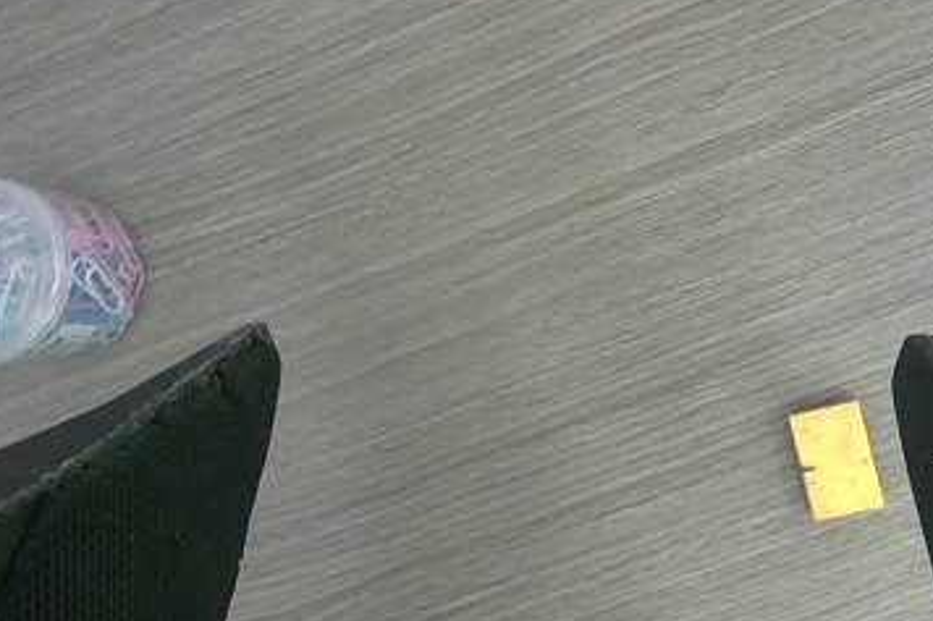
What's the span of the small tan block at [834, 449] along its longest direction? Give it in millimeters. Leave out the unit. 32
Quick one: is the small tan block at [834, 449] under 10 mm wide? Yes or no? No
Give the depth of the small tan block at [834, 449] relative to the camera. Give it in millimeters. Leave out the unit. 308
